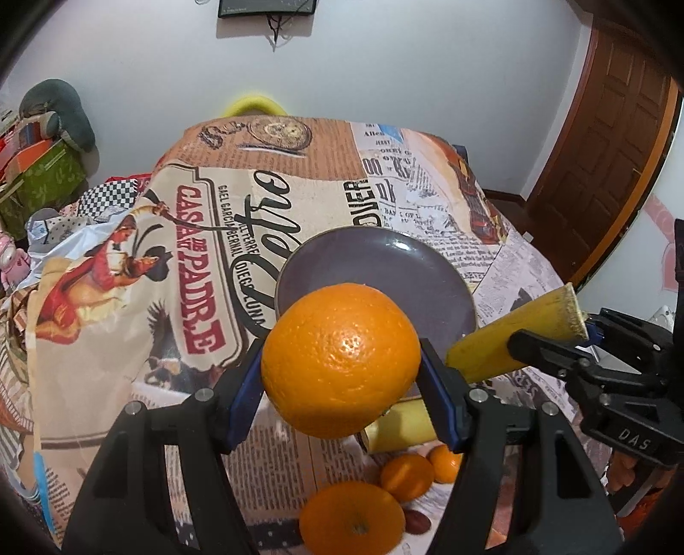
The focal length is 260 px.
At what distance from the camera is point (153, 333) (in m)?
0.180

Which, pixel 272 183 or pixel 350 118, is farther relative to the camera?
pixel 350 118

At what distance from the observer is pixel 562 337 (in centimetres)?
10.0

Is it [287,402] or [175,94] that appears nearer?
[287,402]

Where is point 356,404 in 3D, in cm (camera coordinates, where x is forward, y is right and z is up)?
(7.7, 0.4, -4.1)

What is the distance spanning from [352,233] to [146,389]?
25.7 centimetres

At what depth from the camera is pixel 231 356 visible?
19.2cm

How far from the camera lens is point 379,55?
2.942ft

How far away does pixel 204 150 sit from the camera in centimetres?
35.6

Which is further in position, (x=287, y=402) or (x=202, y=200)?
(x=202, y=200)

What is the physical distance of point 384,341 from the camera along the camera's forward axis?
84mm

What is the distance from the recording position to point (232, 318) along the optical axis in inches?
8.34

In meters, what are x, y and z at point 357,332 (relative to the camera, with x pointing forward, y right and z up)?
(0.083, 0.005, -0.018)

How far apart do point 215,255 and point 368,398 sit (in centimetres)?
24.8

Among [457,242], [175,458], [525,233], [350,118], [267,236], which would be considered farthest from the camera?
[525,233]

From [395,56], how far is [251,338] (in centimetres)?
134.1

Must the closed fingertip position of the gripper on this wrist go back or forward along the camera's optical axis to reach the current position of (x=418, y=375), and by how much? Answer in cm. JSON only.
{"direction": "back", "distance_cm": 3.2}

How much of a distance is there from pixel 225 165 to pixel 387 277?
30.1cm

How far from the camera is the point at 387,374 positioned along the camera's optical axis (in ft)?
0.265

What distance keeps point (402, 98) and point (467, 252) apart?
1166mm

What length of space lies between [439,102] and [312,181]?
122.8 cm

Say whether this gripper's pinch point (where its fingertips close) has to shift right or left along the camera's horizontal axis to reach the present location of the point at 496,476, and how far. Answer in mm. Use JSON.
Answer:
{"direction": "right", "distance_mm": 36}

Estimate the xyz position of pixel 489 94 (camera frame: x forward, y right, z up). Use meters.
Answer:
(1.106, 0.875, 1.079)

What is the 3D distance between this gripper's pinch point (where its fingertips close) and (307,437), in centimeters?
9.0

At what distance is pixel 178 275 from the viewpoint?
0.728 feet

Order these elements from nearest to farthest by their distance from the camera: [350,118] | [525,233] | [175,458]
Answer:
[175,458] → [350,118] → [525,233]

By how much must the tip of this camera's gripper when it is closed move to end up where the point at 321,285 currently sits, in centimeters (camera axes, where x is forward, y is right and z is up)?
(11.8, -2.0, 2.5)
